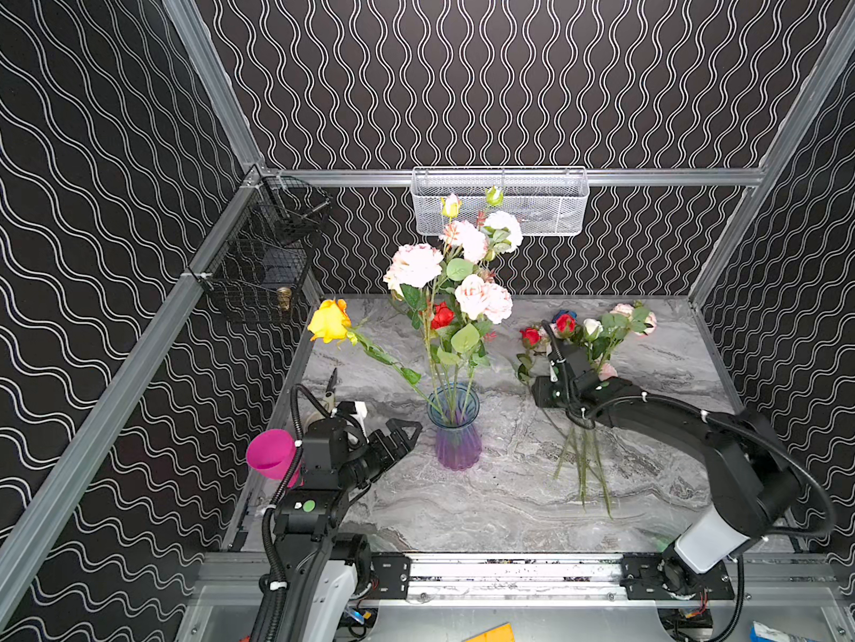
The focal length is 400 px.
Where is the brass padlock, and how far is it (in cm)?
(285, 292), 83.4 cm
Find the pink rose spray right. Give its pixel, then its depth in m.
(636, 316), 1.066 m
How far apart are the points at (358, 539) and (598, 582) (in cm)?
45.9
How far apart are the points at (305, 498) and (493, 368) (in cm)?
59.6
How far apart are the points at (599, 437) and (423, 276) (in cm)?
59.6
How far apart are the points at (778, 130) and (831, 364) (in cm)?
52.2
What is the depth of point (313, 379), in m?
1.044
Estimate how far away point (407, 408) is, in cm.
99.1
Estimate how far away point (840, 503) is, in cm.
74.0
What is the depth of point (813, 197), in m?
0.819
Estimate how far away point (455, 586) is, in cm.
75.1
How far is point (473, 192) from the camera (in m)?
0.602
